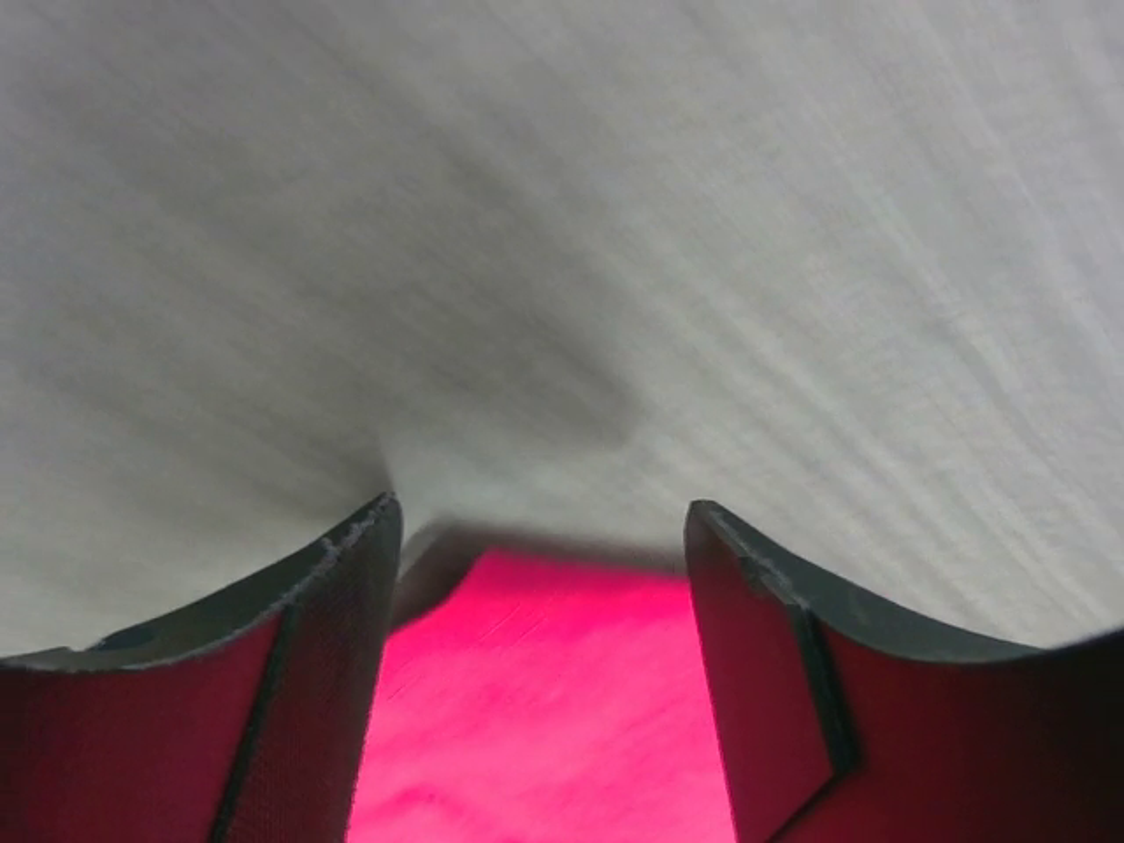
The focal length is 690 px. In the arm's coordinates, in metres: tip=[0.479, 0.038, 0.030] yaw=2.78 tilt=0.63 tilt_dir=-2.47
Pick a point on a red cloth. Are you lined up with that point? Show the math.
Red cloth: pixel (540, 715)
Going straight down, the gripper lands at: (526, 482)
Offset right in the image ≈ 0.003 m
Offset up in the image ≈ -0.071 m
Image right, in the arm's axes = (cos(yaw), sin(yaw)) = (cos(2.78), sin(2.78)) = (-0.935, 0.354)
Image up, in the arm's axes = (-sin(yaw), cos(yaw)) = (-0.354, -0.935)
Move = offset right × image right + offset up × image up = 0.003 × (-0.935, 0.354) + (-0.071) × (-0.354, -0.935) = (0.022, 0.067) m
New position = tip + move = (0.479, 0.038) + (0.022, 0.067) = (0.501, 0.105) m
Length of the move = √(0.022² + 0.067²) = 0.071 m
Lined up (within 0.02 m)? 0.071 ≥ 0.02, so no
